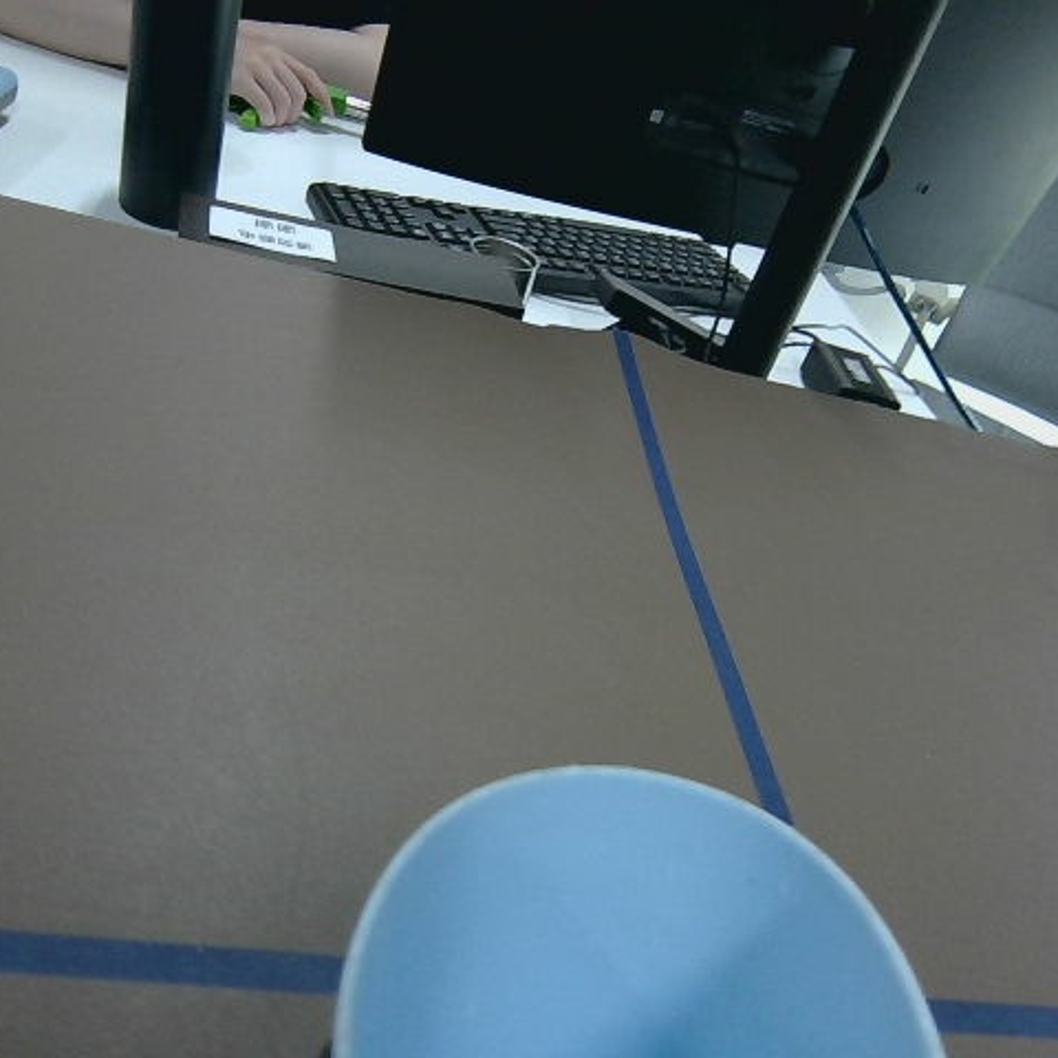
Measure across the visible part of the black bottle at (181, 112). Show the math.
Physical size ≈ 6.7 cm
Endpoints: (127, 108), (224, 116)
Size in the image = √((224 − 127)² + (116 − 108)²) = 97 px
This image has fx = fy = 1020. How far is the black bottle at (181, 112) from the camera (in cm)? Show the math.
Depth = focal length × physical size ÷ size in the image = 1020 × 6.7 ÷ 97 = 70.5 cm
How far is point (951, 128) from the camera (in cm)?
71.3
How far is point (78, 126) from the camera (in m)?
0.877
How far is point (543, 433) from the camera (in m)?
0.496
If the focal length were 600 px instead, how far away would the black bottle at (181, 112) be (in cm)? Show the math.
Depth = focal length × physical size ÷ size in the image = 600 × 6.7 ÷ 97 = 41.4 cm
